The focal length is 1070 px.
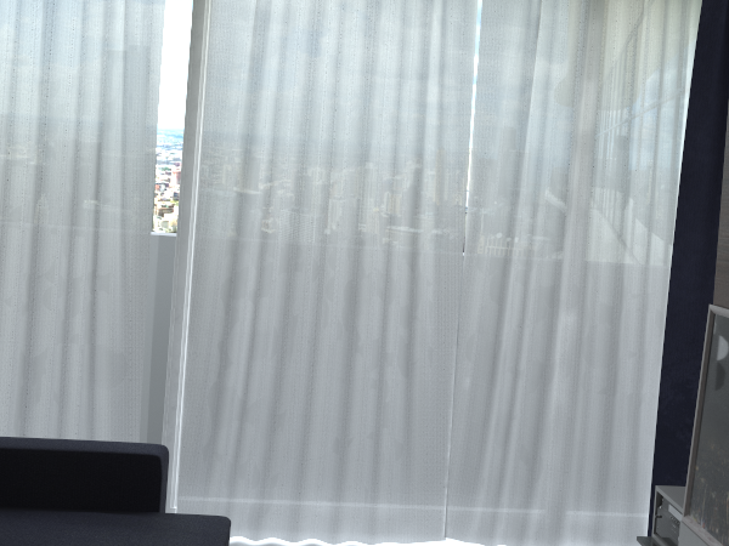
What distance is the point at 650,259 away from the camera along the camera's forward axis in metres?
4.56

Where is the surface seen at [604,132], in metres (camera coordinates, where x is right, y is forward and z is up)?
(1.04, 4.55, 0.61)

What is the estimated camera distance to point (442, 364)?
4.55m

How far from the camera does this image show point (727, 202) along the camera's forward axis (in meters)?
3.29

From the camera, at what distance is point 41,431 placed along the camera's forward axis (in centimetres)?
458

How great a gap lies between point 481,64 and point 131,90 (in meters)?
1.45

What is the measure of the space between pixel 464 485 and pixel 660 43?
207 cm

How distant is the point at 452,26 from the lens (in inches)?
176

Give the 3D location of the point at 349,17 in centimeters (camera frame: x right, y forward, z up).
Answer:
(-6, 446, 107)

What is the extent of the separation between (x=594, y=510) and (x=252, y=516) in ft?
4.76

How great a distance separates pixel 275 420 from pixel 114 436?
0.67 m

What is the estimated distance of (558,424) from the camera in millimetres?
4607

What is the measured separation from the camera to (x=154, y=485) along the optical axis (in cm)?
393

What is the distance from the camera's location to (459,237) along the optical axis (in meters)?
4.51

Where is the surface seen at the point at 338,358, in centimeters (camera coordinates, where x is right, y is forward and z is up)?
(-11, 455, -36)

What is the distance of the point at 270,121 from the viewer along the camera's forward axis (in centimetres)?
447

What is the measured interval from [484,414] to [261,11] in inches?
75.2

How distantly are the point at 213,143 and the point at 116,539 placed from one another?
165 cm
